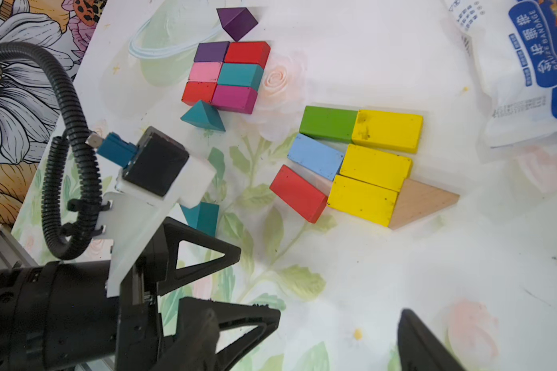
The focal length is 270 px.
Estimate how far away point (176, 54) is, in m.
0.447
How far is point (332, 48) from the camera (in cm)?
31.5
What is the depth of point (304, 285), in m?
0.267
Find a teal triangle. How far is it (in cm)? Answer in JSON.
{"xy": [201, 116], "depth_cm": 34.4}
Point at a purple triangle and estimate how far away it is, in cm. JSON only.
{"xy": [237, 21], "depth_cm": 36.3}
